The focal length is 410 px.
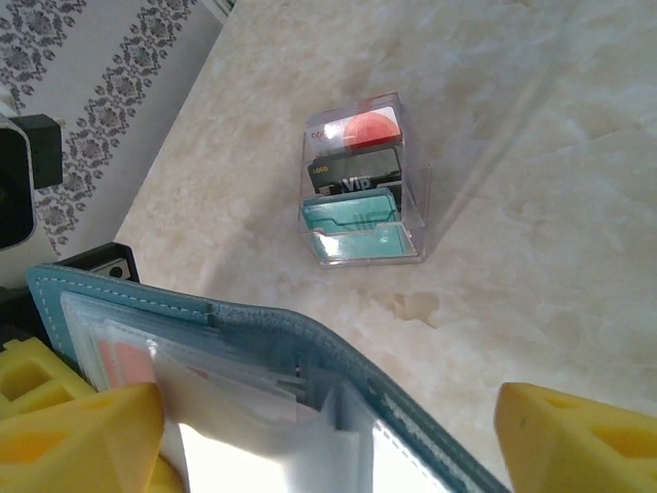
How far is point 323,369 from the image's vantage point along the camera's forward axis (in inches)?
3.06

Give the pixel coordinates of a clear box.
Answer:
(416, 195)

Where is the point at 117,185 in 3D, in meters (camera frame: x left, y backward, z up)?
(0.359, -0.682, 0.111)

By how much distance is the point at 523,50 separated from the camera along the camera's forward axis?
14.24 inches

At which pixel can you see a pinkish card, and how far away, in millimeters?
(122, 362), 99 millimeters

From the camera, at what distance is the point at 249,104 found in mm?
566

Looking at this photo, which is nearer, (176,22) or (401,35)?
(401,35)

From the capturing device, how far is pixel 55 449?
2.48 inches

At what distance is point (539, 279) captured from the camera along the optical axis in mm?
286

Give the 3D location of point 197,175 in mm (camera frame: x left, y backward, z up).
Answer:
(186, -571, 107)

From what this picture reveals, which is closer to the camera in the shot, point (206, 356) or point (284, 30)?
point (206, 356)

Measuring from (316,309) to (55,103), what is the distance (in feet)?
1.73

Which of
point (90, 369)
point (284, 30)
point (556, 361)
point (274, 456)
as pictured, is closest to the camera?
point (274, 456)

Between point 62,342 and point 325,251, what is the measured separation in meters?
0.27

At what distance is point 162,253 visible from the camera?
1.799ft

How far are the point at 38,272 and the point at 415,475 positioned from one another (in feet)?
0.34

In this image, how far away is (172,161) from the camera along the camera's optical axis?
0.62 metres

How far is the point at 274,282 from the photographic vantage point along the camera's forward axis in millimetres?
419

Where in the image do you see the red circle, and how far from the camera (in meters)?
[359,128], 0.337 meters

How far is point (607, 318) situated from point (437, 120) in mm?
223
